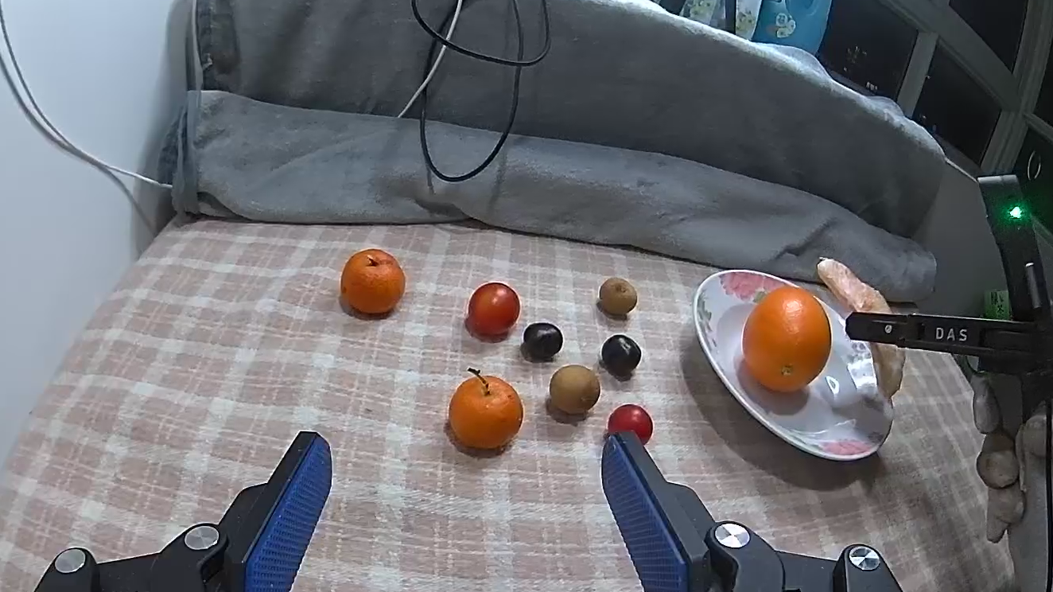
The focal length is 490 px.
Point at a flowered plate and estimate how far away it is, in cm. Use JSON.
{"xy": [841, 420], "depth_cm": 26.0}
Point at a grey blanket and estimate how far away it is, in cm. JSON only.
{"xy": [673, 136], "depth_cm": 39.1}
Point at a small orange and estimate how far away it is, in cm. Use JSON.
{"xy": [787, 326], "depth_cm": 25.5}
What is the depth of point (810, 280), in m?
0.415
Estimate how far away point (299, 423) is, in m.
0.233
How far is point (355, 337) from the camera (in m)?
0.286
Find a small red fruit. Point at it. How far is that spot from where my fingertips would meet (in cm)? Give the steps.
Where the fingertips would meet: at (466, 438), depth ≈ 13.1 cm
Small red fruit: at (496, 305), depth ≈ 29.3 cm
Ahead = object depth − fingertip depth = 29.3 − 13.1 = 16.2 cm
Right of the fingertips ≈ 1.8 cm
Down from the fingertips ≈ -3.8 cm
Straight-line distance = √(ahead² + right² + down²) = √(16.2² + 1.8² + (-3.8)²) = 16.7 cm
